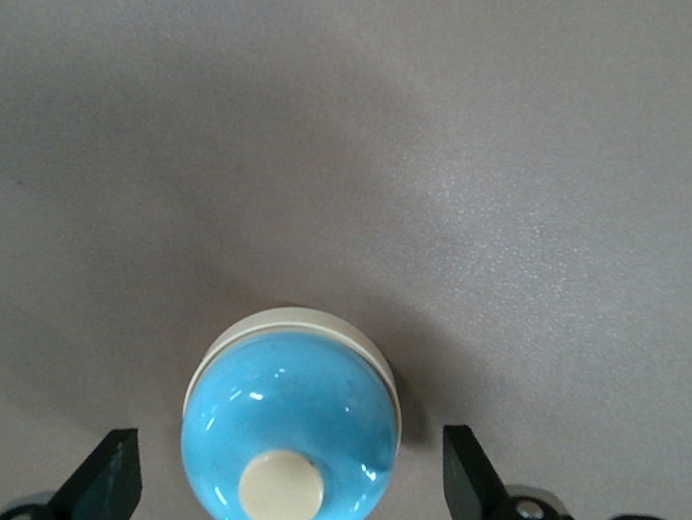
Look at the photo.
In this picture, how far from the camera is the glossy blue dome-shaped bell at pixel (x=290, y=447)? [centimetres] It's roughly 12.1 centimetres from the lens.
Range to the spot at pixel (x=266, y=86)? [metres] 0.143 metres.
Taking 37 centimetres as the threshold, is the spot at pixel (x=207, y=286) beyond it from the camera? no
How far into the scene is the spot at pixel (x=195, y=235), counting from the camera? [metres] About 0.151 metres.
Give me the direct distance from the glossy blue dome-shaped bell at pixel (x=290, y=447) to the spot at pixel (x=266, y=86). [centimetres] That's roughly 9.5 centimetres.
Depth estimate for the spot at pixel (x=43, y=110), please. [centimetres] It's 14.2 centimetres away.
